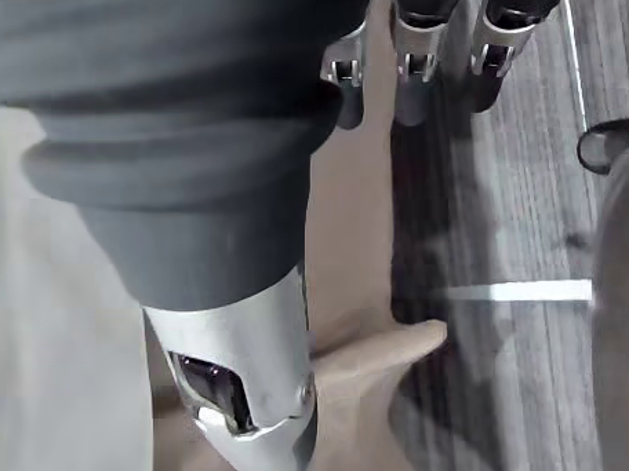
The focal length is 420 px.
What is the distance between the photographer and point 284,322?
7.6 centimetres

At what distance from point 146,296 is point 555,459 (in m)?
0.687

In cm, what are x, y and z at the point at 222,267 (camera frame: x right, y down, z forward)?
(-1.4, 0.5, 6.7)

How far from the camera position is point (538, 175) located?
1.843ft

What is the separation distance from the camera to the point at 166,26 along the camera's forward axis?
47 millimetres

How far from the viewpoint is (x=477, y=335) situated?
24.34 inches

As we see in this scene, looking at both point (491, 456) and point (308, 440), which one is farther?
point (491, 456)

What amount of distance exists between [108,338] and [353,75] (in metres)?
0.174

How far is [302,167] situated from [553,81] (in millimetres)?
621

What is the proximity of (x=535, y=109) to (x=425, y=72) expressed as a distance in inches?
20.01

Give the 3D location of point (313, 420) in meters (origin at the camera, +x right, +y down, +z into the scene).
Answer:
(0.000, 0.041, 0.095)

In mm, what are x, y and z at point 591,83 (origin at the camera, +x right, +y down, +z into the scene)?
(372, -205, 521)

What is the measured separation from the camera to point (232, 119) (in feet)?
0.180

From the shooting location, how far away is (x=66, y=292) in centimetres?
20.6

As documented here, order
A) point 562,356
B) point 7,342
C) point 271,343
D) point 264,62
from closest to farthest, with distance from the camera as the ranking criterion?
point 264,62, point 271,343, point 7,342, point 562,356

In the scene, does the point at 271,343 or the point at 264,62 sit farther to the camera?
the point at 271,343

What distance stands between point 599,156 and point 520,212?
12.7 cm

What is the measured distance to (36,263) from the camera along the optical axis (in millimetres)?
200

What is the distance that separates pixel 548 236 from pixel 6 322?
0.589 metres

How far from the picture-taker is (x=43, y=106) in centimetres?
5.6

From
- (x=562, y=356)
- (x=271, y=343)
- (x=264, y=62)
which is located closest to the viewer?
(x=264, y=62)

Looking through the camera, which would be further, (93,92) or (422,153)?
(422,153)

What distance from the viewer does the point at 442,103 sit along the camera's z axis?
24.83 inches
